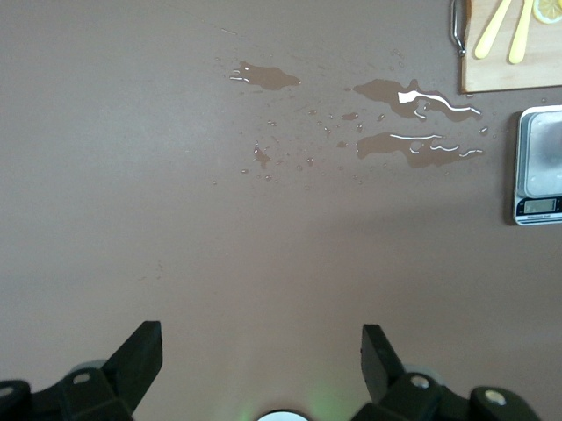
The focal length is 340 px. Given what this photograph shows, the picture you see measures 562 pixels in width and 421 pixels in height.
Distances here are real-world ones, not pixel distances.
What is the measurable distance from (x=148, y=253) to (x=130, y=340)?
535 millimetres

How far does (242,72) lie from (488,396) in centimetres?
56.6

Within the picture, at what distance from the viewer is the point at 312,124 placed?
0.585 metres

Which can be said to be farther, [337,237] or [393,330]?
[393,330]

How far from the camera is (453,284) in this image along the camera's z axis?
65.0cm

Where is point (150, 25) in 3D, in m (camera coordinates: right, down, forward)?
(-0.217, -0.308, 0.550)

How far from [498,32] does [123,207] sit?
0.696 m

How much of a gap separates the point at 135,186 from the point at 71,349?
1.188ft

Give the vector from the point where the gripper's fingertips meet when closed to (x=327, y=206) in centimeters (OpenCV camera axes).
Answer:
(9.0, -7.6, 45.2)

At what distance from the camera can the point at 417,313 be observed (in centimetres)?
66.2

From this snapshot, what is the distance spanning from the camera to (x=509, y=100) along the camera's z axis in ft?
1.900

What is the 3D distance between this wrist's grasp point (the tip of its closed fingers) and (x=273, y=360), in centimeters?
56.5

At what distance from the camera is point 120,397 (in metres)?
0.118

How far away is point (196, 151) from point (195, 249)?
180 mm

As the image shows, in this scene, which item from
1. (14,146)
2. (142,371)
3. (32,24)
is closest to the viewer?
(142,371)

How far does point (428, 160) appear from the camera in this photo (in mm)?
600

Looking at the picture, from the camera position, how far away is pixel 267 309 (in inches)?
25.87

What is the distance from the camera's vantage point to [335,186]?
608 millimetres

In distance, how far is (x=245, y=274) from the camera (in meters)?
0.642

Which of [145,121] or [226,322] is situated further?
[226,322]

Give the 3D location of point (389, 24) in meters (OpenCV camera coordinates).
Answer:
(0.173, -0.312, 0.553)

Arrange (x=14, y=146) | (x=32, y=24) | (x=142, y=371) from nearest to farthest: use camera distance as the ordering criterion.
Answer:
1. (x=142, y=371)
2. (x=32, y=24)
3. (x=14, y=146)

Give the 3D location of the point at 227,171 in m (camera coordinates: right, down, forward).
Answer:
(-0.099, -0.076, 0.601)

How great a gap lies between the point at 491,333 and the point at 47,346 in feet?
2.894

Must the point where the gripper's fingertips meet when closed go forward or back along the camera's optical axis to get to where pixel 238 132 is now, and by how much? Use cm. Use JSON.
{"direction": "forward", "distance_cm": 42.3}

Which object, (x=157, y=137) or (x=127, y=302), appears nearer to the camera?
(x=157, y=137)

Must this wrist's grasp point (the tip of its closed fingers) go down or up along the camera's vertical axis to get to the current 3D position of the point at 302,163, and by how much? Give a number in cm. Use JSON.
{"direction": "up", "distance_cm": 15.1}
